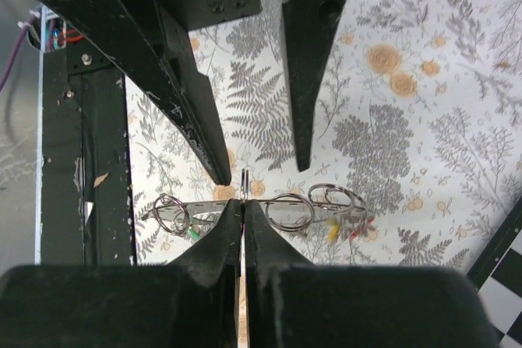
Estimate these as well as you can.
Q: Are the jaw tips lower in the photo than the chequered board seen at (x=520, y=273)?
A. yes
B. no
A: B.
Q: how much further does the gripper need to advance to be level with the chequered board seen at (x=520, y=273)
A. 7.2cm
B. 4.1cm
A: B.
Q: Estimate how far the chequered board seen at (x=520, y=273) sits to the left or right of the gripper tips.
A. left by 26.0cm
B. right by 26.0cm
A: B.
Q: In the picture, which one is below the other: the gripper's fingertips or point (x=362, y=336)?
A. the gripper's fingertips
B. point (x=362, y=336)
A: B.
